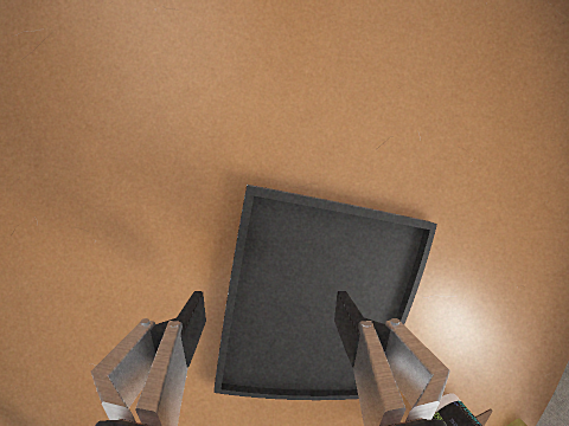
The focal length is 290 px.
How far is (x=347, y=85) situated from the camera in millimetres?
182

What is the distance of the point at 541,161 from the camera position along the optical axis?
0.721 ft

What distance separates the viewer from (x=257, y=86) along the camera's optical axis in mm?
174

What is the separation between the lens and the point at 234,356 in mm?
203

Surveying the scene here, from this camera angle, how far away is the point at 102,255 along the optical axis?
0.587 ft

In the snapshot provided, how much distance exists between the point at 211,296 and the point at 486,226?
0.807ft

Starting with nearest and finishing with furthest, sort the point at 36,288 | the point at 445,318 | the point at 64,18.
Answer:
the point at 64,18
the point at 36,288
the point at 445,318

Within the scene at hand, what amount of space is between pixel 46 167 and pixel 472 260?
14.47 inches

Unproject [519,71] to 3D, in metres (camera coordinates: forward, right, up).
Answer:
(0.199, 0.245, 0.145)

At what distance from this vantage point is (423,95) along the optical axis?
19.0cm

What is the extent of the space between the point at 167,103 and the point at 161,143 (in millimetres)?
27

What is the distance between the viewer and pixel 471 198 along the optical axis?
21.1 cm

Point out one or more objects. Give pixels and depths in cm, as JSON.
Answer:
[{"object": "tray", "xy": [302, 286], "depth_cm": 20.0}]

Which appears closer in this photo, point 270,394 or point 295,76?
point 295,76

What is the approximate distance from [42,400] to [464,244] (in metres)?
0.48

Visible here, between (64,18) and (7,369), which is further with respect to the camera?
(7,369)

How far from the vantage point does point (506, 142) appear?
209 mm

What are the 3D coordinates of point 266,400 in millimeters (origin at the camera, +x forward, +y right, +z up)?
(220, -15, -170)
